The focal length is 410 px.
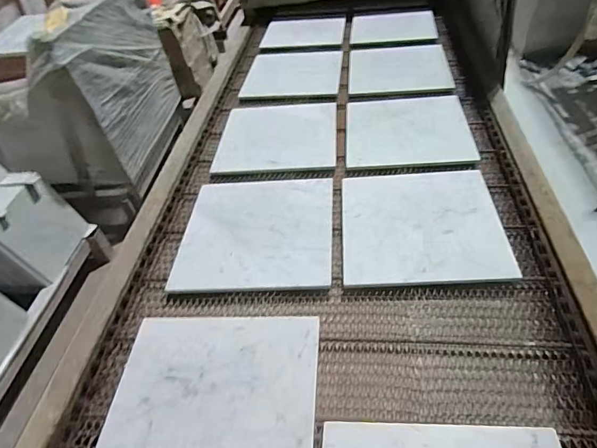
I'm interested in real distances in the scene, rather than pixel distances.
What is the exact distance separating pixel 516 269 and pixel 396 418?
330 mm

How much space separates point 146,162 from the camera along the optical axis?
6.258 ft

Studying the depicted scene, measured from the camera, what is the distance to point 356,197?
0.850 m

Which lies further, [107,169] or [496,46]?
[107,169]

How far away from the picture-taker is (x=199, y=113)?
3.947 feet

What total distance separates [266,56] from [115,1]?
83.0cm

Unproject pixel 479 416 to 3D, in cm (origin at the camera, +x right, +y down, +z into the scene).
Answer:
(25.4, 27.0, 54.1)

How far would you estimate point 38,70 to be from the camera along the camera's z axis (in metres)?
1.419

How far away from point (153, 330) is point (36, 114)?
1240 mm

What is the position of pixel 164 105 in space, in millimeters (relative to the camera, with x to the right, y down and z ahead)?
(-651, -579, 2073)

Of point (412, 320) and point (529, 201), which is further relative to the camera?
point (529, 201)

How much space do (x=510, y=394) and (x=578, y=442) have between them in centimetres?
9.3

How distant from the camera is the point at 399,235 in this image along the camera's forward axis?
0.754m

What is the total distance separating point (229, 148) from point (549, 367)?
83.6cm

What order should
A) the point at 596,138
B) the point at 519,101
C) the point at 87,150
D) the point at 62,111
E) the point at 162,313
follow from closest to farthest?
1. the point at 162,313
2. the point at 62,111
3. the point at 87,150
4. the point at 596,138
5. the point at 519,101

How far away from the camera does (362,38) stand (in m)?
1.463

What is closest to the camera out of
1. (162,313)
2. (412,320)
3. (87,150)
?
(412,320)

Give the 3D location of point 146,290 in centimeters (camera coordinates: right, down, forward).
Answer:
(-28.0, 12.5, 76.5)

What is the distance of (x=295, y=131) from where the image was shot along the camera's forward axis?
105.3 cm

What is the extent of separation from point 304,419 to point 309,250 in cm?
31.0

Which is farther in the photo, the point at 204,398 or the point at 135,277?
the point at 135,277

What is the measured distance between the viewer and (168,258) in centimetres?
82.6

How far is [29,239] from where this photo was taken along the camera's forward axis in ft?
4.911
